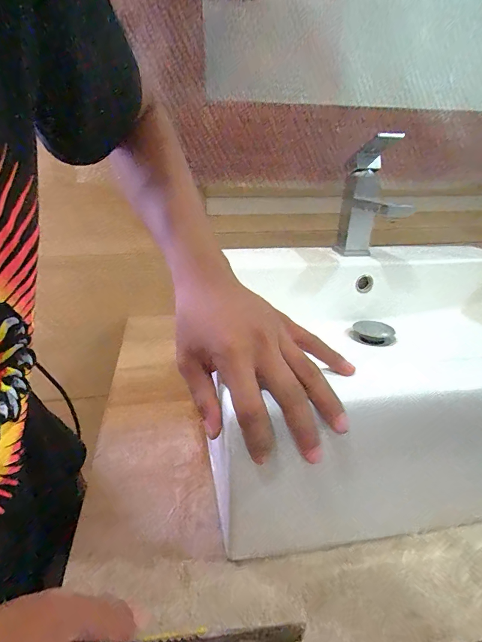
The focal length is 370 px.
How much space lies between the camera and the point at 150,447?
16.13 inches

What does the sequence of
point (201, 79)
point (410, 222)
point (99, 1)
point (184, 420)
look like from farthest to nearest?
point (410, 222)
point (201, 79)
point (184, 420)
point (99, 1)

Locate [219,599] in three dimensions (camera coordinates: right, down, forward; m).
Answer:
(-0.016, 0.204, 0.273)

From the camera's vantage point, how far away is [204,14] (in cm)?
57.1

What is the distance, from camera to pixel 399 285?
0.63 metres

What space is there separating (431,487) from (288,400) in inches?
6.58

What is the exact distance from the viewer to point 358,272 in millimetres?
616

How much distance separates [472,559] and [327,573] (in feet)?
0.40

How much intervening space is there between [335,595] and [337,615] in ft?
0.05

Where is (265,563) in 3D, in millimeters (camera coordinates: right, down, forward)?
(20, 193, 296)

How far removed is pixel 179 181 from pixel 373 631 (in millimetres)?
379

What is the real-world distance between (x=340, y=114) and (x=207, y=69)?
24.2 centimetres

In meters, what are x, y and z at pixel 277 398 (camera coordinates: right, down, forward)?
(0.024, 0.050, 0.241)

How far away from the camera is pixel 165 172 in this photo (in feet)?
1.08

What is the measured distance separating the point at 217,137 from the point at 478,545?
63.7 centimetres

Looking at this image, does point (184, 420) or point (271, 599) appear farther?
point (184, 420)

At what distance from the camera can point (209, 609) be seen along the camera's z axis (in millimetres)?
267

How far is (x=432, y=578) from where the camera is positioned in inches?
11.40

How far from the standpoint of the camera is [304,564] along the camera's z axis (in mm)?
297

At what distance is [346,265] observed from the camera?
0.62 m

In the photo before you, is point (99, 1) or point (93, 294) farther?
point (93, 294)

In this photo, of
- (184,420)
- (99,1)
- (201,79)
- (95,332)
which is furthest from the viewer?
(95,332)

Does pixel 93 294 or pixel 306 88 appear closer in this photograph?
pixel 306 88
